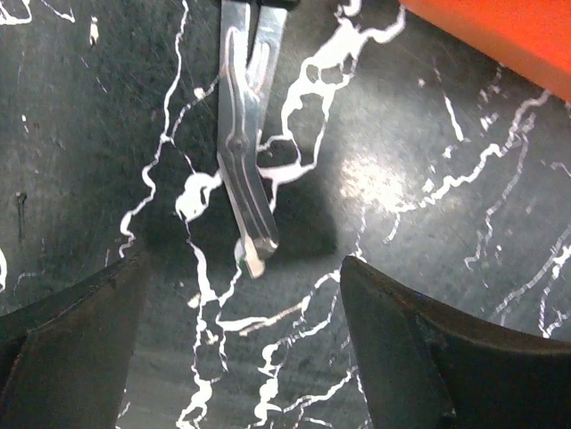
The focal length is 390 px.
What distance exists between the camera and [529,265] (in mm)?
175

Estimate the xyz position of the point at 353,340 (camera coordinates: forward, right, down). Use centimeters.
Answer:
(13.2, 2.3, 4.3)

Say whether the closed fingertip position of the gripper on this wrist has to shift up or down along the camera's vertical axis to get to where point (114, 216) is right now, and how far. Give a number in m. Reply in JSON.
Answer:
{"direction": "up", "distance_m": 0.018}

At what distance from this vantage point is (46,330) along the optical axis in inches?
2.85

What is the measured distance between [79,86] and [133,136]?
23 mm

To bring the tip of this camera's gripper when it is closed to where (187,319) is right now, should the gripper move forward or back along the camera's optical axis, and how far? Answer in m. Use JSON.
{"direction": "forward", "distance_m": 0.020}

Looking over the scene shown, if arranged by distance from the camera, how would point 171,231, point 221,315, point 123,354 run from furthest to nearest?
point 221,315
point 171,231
point 123,354

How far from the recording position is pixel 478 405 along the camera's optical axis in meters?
0.065

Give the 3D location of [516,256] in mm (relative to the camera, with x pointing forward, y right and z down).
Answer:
(172, 97, 18)

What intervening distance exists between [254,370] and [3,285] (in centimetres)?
11.9

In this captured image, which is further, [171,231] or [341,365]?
[341,365]

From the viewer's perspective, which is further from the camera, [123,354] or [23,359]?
[123,354]

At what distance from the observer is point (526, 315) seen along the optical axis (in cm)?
18.8

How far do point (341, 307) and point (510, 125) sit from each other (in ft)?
0.315

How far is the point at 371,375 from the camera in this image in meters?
0.116

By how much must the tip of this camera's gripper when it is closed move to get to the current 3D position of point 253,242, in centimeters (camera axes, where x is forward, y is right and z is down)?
(0.7, 0.4, -0.8)

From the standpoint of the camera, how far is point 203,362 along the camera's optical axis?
0.181m

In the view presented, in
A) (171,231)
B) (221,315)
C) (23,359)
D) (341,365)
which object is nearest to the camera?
(23,359)

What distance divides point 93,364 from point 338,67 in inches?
4.51

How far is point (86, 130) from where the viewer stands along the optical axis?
128 mm

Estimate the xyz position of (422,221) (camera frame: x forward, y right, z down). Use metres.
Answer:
(0.159, 0.054, 0.003)

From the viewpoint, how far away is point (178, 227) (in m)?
0.148

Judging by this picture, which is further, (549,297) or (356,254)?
(549,297)

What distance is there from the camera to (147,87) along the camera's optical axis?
0.124 m

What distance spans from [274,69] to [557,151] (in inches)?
4.33

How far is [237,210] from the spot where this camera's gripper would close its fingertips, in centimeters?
2.1
